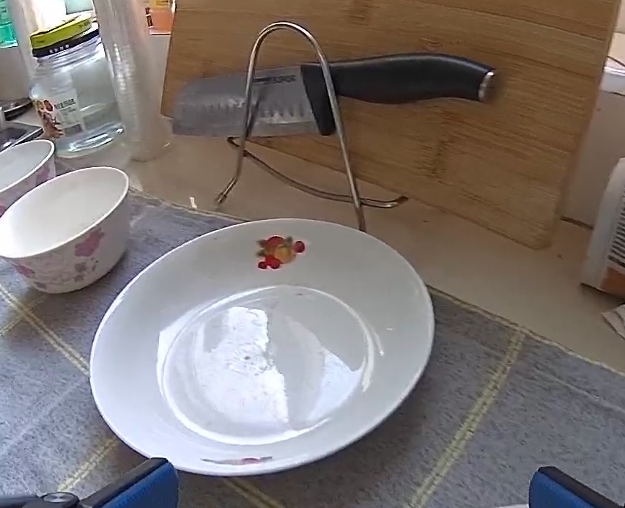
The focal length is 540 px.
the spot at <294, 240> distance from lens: 13.3 in
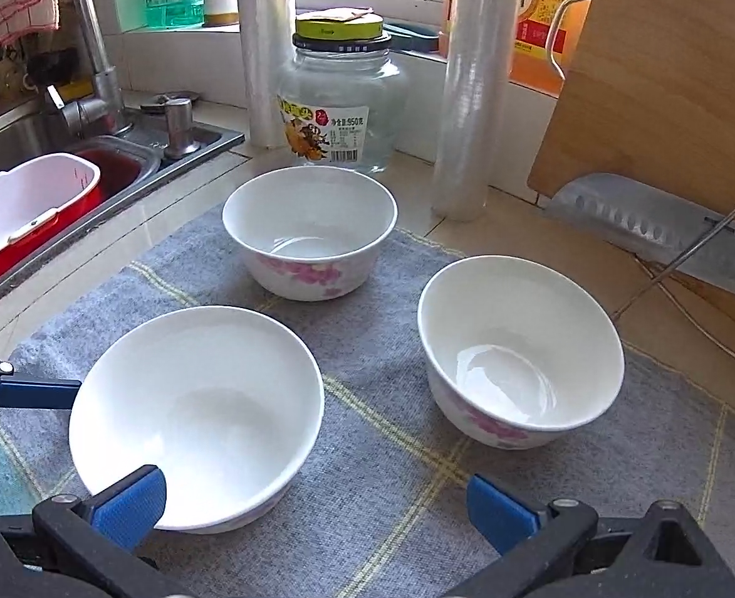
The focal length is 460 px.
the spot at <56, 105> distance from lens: 18.6 in
